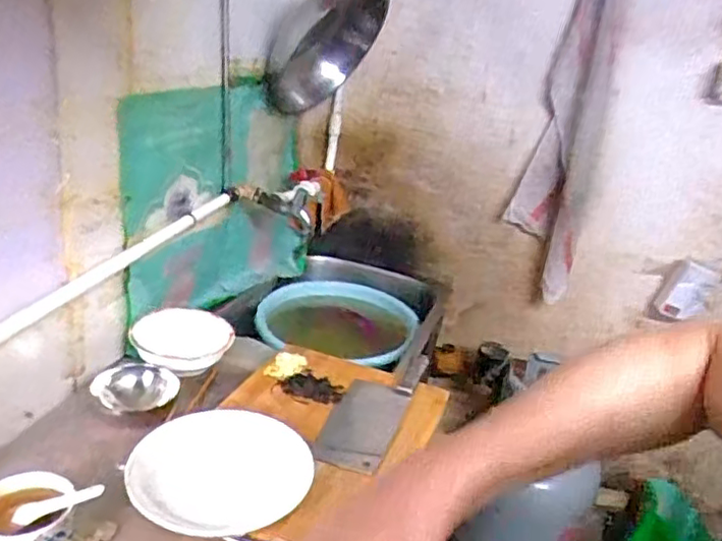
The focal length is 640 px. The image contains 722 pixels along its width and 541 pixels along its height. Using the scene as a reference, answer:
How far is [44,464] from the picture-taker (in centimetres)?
79.1

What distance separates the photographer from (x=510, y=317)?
5.554ft

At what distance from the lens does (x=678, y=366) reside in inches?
59.44

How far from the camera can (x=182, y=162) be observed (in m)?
1.008

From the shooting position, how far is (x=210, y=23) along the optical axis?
930mm

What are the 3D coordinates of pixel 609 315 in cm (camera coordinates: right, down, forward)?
(62.0, 11.3, 161.0)

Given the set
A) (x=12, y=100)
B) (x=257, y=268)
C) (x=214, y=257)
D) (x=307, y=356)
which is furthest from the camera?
(x=257, y=268)

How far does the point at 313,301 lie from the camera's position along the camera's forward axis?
57.82 inches

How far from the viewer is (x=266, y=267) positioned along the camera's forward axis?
138.2cm

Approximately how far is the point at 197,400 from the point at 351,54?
78.9 centimetres

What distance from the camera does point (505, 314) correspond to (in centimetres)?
167.3

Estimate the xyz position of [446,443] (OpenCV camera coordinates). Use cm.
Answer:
(13.3, 27.1, 100.6)

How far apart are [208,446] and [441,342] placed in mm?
944

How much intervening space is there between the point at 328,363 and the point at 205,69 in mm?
491

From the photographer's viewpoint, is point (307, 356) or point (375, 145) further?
point (375, 145)

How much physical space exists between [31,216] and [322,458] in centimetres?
46.3

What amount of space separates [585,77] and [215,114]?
3.721 ft

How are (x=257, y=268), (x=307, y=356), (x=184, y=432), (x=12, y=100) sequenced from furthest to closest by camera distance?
(x=257, y=268) > (x=307, y=356) > (x=184, y=432) > (x=12, y=100)

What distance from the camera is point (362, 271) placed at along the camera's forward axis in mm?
1460

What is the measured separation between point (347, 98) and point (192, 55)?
484 mm

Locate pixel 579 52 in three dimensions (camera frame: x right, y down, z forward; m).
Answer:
(0.554, -0.553, 1.633)

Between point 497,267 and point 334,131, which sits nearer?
point 334,131

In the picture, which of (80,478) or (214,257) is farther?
(214,257)
